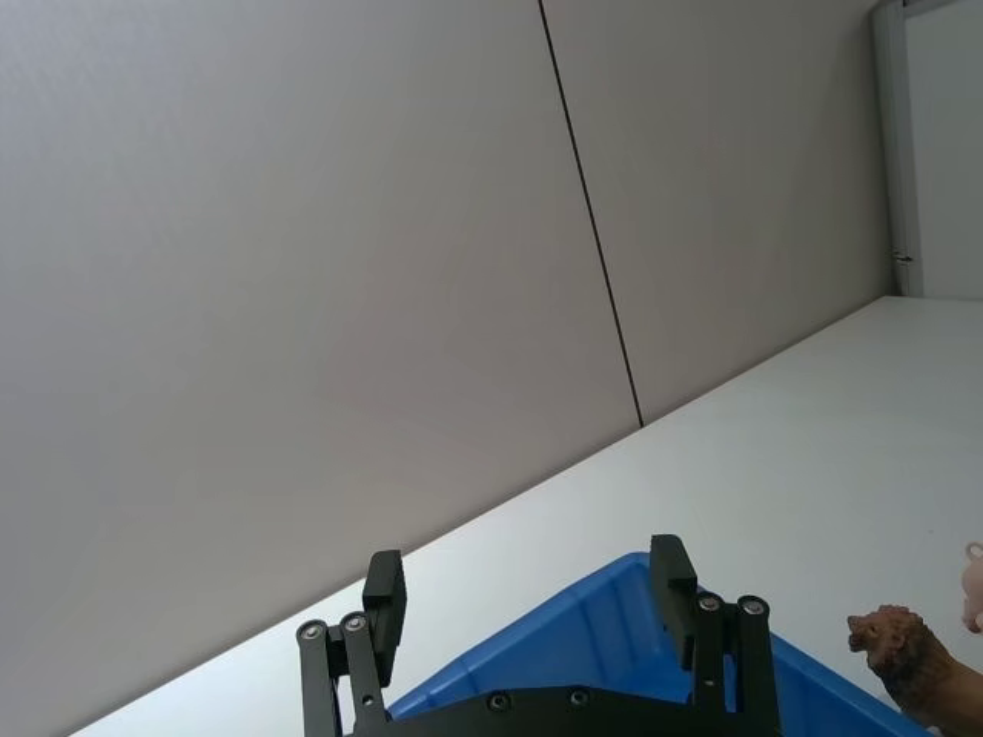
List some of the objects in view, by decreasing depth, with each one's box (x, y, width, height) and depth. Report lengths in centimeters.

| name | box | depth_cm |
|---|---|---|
| blue plastic bin | [392, 553, 536, 184] | 35.0 |
| brown bear figurine | [848, 605, 135, 132] | 26.1 |

